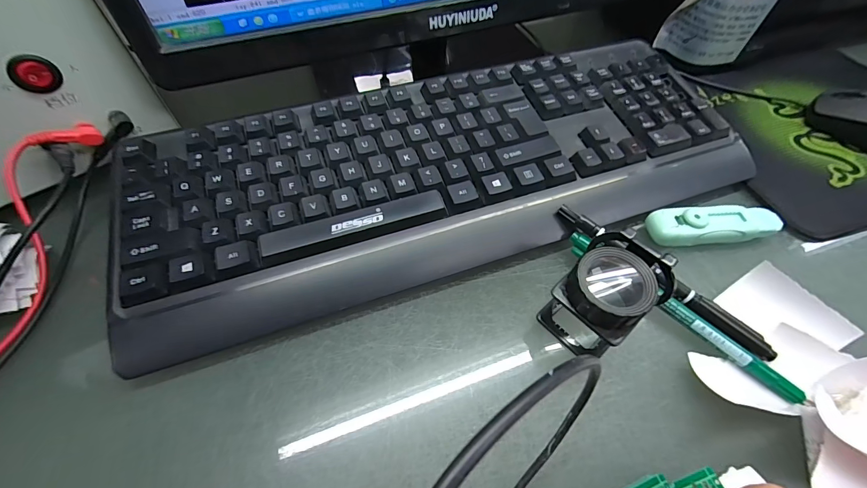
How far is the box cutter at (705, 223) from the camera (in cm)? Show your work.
Edge pixels: (645, 230), (783, 222)
Physical size across the line of sight ≈ 9.5 cm
Apparent size = sqrt((783 - 645)^2 + (230 - 222)^2) = 138 px
Focal length ≈ 360 px
Distance = focal length * physical size / apparent size = 360 * 9.5 / 138 = 24.8 cm
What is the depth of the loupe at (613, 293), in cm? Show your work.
Edge pixels: (648, 249), (567, 349)
Physical size across the line of sight ≈ 6.9 cm
Apparent size = sqrt((648 - 567)^2 + (349 - 249)^2) = 129 px
Distance = focal length * physical size / apparent size = 360 * 6.9 / 129 = 19.3 cm
